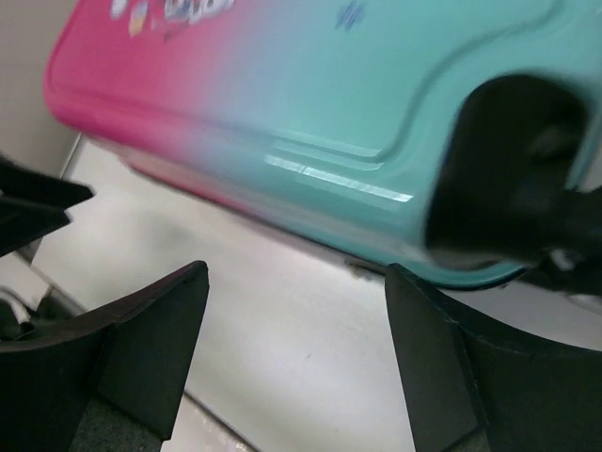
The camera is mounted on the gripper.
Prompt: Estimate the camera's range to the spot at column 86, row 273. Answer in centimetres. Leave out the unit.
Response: 57.6

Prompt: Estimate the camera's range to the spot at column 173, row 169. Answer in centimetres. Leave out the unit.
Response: 24.9

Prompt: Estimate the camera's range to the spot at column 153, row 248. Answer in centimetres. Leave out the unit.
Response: 52.4

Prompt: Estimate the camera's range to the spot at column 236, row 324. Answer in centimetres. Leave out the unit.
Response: 43.2

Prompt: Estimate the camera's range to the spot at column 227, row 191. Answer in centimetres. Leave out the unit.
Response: 23.7

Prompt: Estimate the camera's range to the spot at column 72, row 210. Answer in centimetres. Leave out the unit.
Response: 63.8

